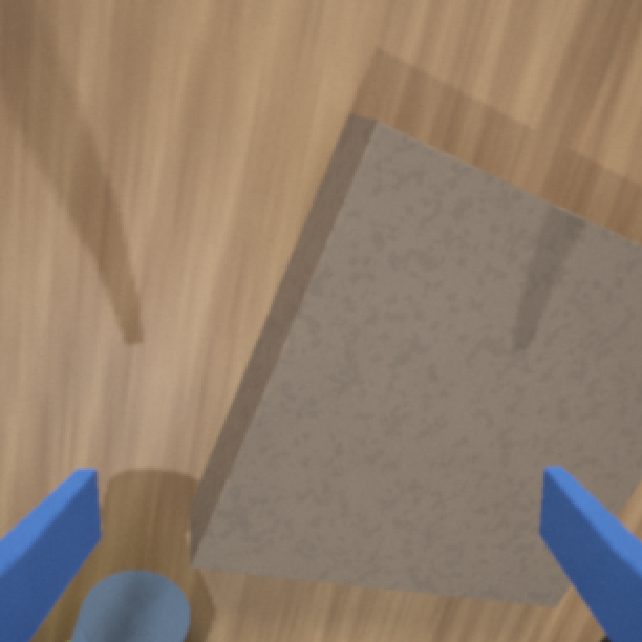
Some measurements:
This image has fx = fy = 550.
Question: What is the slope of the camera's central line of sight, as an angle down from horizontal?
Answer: Approximately 63 deg

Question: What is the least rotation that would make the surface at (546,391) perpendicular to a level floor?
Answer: Approximately 90 deg

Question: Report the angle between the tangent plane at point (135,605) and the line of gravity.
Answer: Approximately 0 deg

